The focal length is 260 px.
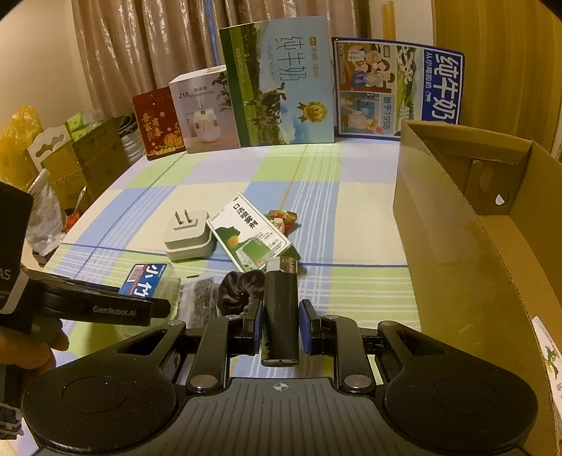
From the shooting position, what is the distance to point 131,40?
996 mm

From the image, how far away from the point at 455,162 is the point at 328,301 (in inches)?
8.94

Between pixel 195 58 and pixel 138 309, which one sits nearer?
pixel 138 309

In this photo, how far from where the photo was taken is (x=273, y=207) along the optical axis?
363 millimetres

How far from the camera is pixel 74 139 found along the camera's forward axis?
1.004 meters

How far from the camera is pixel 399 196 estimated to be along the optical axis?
11.32 inches

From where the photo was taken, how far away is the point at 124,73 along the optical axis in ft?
3.870

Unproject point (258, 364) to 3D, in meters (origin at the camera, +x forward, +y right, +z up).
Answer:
(0.202, -0.019, -0.102)

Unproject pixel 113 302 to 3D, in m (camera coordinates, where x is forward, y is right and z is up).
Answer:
(0.145, -0.110, -0.040)

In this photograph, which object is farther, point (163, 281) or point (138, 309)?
point (163, 281)

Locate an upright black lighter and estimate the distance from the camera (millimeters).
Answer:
(281, 302), 133 millimeters

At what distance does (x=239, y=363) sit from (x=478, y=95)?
0.748 metres

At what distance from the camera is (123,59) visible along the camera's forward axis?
1.107m

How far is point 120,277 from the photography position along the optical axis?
0.969 ft

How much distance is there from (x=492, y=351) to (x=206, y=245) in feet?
0.949

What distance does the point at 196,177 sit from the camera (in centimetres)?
46.2

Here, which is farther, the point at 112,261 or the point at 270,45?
the point at 270,45

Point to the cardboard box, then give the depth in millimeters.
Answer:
(457, 228), 136 millimeters

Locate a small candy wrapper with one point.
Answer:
(281,219)

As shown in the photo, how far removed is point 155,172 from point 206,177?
146 mm
